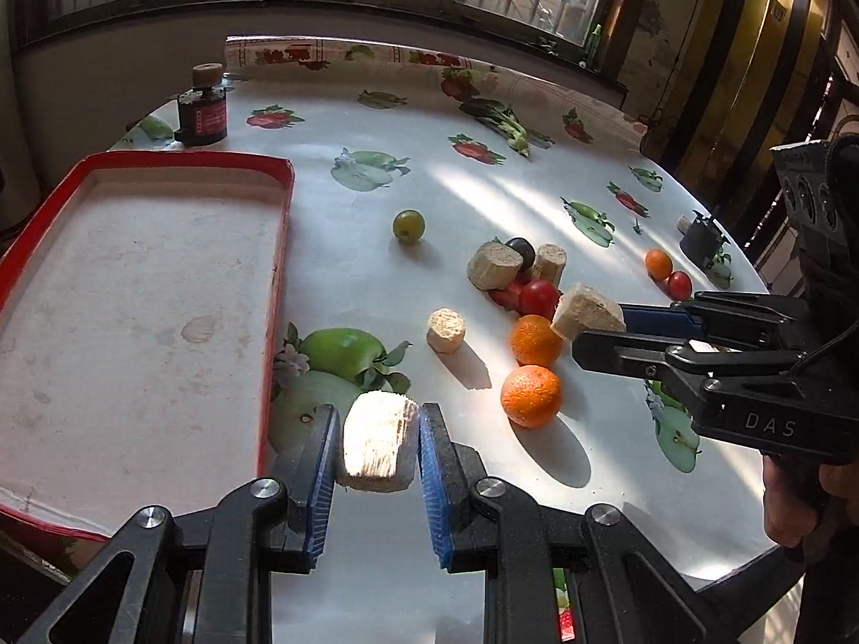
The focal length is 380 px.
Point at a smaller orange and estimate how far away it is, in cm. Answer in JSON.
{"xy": [535, 344], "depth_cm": 22.2}
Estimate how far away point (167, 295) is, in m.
0.222
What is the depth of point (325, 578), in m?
0.141
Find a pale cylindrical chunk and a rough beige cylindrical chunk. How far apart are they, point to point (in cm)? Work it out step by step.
Pale cylindrical chunk: at (376, 459), depth ≈ 10.1 cm
Rough beige cylindrical chunk: at (445, 327), depth ≈ 22.8 cm
Offset in the image plane ≈ 5.3 cm
Depth offset = 22.8 − 10.1 = 12.7 cm
Straight-line distance = √(offset in the image plane² + depth offset²) = √(5.3² + 12.7²) = 13.8 cm
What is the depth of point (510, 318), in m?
0.268
